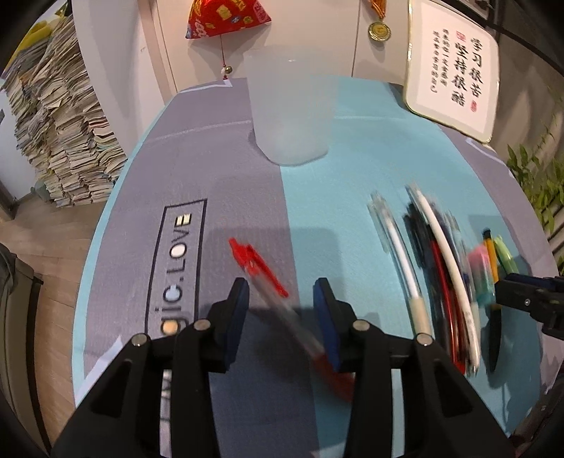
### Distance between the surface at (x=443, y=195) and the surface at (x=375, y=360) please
Roughly 7.3 inches.

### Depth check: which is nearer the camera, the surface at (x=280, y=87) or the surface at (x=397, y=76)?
Should be the surface at (x=280, y=87).

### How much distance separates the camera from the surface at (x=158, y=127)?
Looks like 9.4 inches.

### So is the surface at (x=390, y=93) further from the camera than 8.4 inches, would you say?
Yes

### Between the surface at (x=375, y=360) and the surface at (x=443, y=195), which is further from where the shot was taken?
the surface at (x=443, y=195)

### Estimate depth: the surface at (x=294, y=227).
That's 5.9 inches.

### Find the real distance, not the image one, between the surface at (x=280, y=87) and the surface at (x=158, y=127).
They're about 8.3 inches apart.

